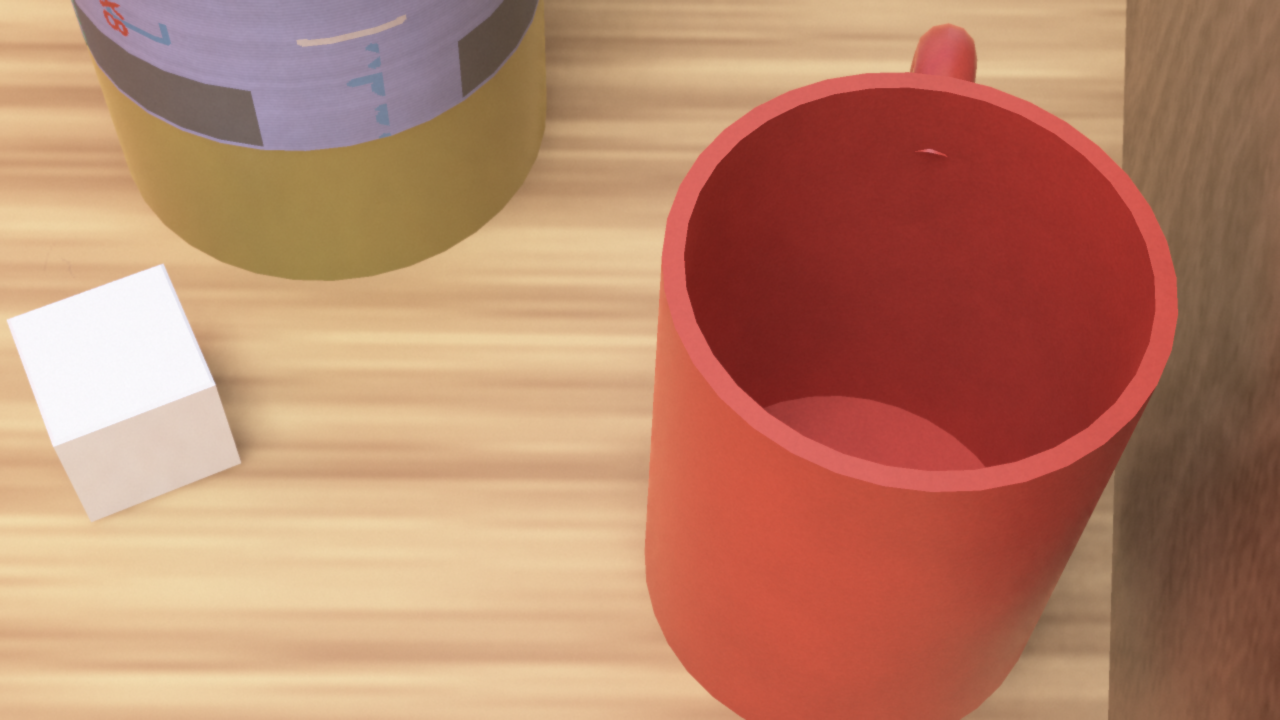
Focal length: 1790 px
* **the mug at (894, 347) camera depth (cm):** 31.8
* **depth at the cube at (124, 392) (cm):** 30.3
* **the spot at (203, 268) distance to camera (cm):** 35.2
* **viewer distance to the spot at (107, 468) (cm):** 30.9
* **the spot at (859, 88) z-depth (cm):** 26.2
* **viewer distance to the spot at (957, 604) (cm):** 25.6
* **the spot at (841, 702) z distance from camera (cm):** 28.5
